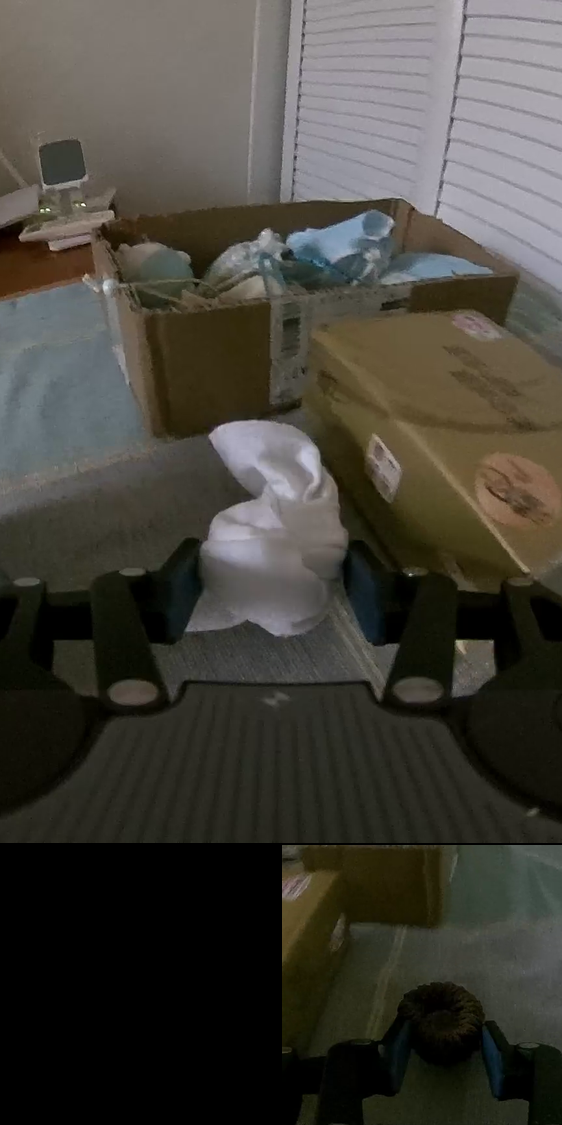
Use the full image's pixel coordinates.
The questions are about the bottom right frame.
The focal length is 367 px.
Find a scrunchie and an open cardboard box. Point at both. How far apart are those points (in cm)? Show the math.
Scrunchie: pixel (442, 1014), depth ≈ 13.5 cm
Open cardboard box: pixel (380, 881), depth ≈ 21.6 cm
Difference in the image plane ≈ 7.4 cm
Depth difference = 21.6 - 13.5 = 8.1 cm
Distance = √(difference in the image plane² + depth difference²) = √(7.4² + 8.1²) = 11.0 cm
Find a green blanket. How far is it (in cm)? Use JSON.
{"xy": [508, 926], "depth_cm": 24.0}
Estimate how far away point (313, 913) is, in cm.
17.4
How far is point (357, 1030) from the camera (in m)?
0.19
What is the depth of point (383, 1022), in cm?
19.0
